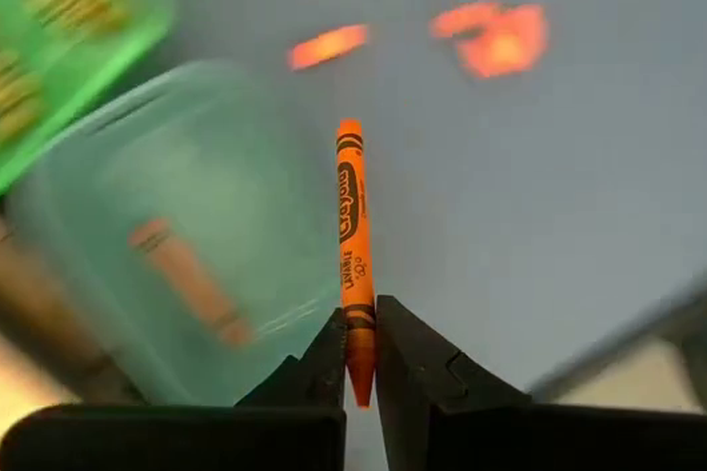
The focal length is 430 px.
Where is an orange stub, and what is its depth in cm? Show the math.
Position in the image: (343, 39)
Edges: (289, 60), (367, 31)
Span in the image = sqrt((367 - 289)**2 + (60 - 31)**2) = 83 px
Real span ~ 4.1 cm
Depth = focal length * real span / span in the image = 430 * 4.1 / 83 = 21.2 cm
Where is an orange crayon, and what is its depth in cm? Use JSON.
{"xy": [355, 252], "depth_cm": 10.6}
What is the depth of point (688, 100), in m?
0.24
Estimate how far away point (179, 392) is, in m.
0.24
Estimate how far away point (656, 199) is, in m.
0.26
